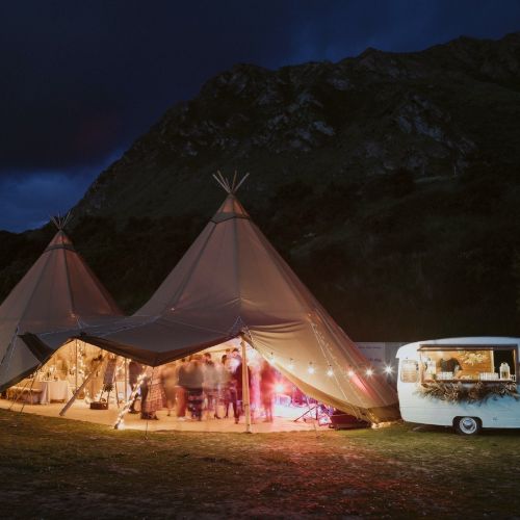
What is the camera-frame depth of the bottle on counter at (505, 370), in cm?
1064.1
